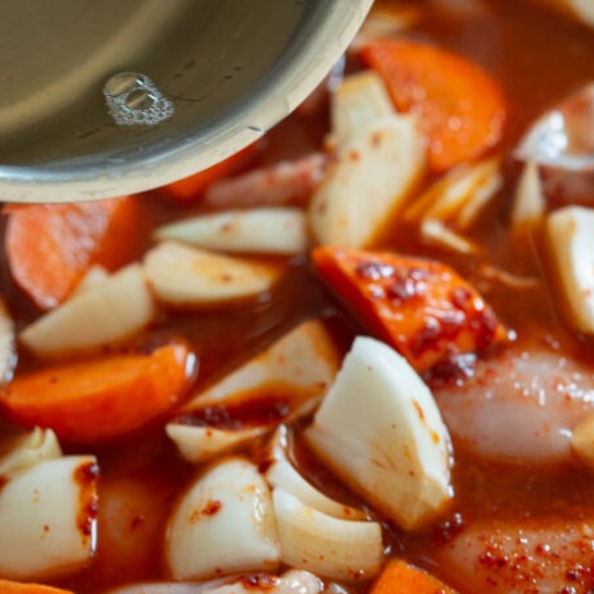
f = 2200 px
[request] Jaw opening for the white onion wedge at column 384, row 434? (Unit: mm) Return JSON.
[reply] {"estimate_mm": 30}
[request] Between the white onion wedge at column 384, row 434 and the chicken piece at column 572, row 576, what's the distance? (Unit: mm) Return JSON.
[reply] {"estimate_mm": 56}
